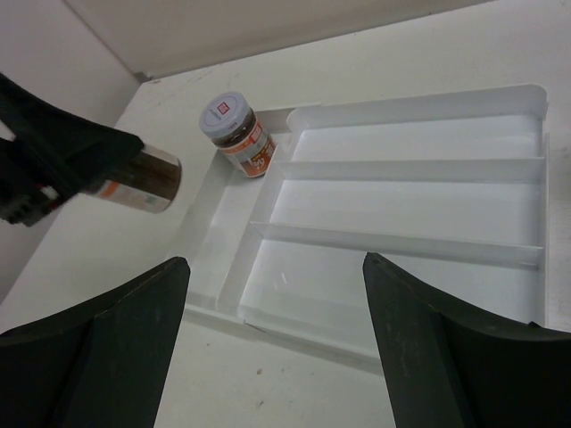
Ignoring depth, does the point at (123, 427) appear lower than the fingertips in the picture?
yes

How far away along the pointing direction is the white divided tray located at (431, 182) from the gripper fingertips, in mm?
166 mm

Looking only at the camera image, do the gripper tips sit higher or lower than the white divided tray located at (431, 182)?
lower

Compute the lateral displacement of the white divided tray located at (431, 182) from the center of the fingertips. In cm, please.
right 14.8 cm

